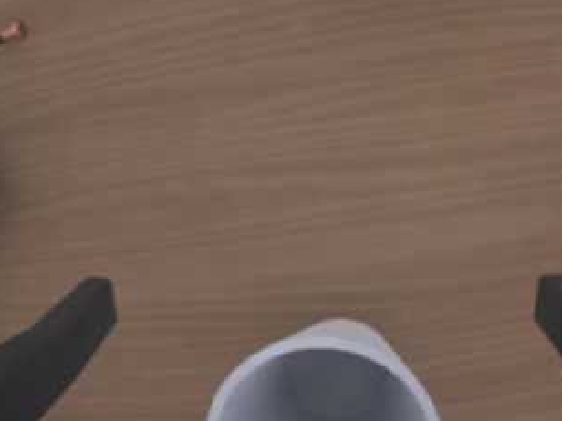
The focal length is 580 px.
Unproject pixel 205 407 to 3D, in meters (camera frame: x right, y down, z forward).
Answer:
(-0.034, 0.087, 0.243)

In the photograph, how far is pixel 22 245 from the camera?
26.0cm

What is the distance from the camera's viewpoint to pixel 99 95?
10.04 inches

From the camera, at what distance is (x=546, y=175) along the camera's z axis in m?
0.222

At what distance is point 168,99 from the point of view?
0.818ft

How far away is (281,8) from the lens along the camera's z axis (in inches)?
9.53

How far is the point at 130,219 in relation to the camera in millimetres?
251

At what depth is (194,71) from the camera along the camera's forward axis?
0.248 meters

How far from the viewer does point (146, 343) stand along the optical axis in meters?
0.248

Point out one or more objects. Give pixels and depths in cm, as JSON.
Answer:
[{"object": "bolt", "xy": [8, 35], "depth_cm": 25.7}]

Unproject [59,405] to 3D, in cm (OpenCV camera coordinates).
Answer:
(-10.7, 9.5, 25.5)
